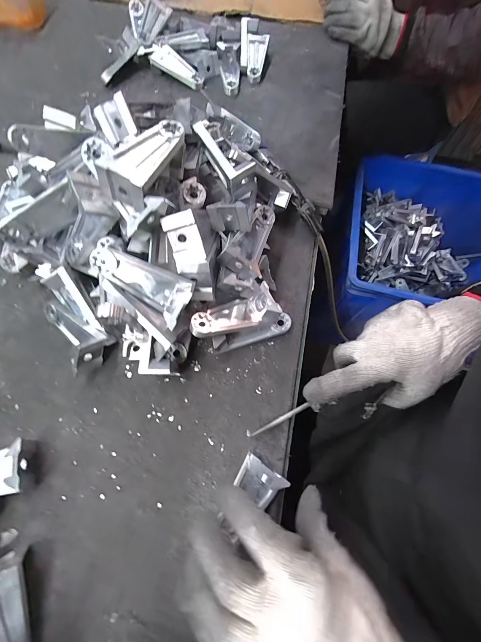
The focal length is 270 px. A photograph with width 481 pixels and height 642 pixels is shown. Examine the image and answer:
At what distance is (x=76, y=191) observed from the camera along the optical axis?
23.5 cm

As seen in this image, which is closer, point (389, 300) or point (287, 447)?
point (287, 447)

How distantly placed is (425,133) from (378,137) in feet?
0.48

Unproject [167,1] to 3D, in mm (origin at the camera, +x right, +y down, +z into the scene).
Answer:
(-151, -664, 570)

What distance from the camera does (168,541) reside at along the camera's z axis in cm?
26.2

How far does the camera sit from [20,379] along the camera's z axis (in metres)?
0.30

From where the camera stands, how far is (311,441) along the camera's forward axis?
0.39 meters

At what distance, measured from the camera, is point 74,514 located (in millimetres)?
265

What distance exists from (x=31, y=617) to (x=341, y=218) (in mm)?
805

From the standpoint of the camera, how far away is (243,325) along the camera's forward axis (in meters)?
0.30

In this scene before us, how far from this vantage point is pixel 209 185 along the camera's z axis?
0.34 m

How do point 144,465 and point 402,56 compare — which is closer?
point 144,465

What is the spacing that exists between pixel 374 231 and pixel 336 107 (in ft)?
1.17

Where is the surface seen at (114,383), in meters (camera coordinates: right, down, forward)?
(-0.142, 0.070, 0.309)

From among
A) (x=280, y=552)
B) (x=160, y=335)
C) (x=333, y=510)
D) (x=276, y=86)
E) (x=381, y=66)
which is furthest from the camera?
(x=381, y=66)

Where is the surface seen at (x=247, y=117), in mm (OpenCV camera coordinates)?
(12, -346, 465)

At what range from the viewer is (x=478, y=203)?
73.5 centimetres

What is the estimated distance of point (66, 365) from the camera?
311mm

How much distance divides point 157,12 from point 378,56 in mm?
463

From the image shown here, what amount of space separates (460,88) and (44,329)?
2.957ft

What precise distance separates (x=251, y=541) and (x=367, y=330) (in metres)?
0.23

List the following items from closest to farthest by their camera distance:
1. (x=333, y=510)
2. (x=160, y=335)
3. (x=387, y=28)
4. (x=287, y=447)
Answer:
(x=160, y=335), (x=287, y=447), (x=333, y=510), (x=387, y=28)

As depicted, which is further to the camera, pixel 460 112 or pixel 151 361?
pixel 460 112
